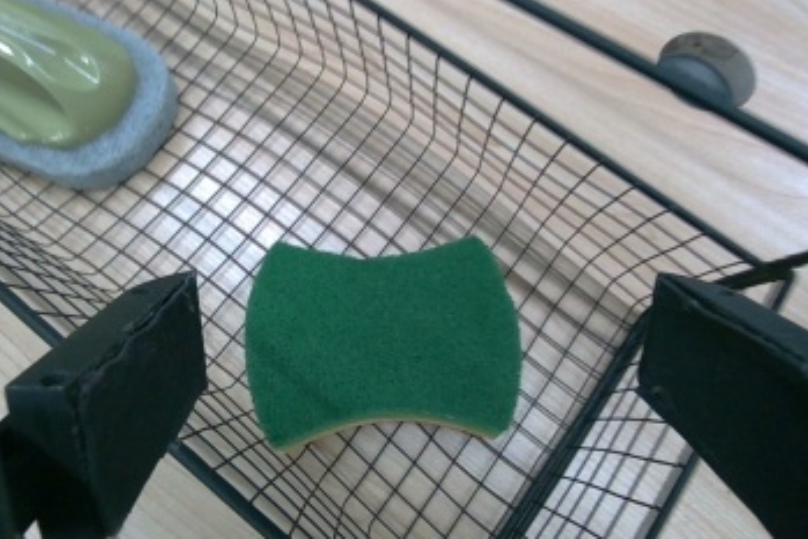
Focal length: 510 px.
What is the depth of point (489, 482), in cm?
19.8
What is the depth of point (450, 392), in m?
0.177
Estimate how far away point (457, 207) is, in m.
0.233
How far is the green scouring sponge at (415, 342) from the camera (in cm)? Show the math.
Physical size ≈ 9.9 cm
Endpoints: (245, 349), (518, 339)
Size in the image = √((518 - 245)² + (349 - 339)²) = 273 px
Depth = focal length × physical size / size in the image = 510 × 9.9 / 273 = 18.5 cm
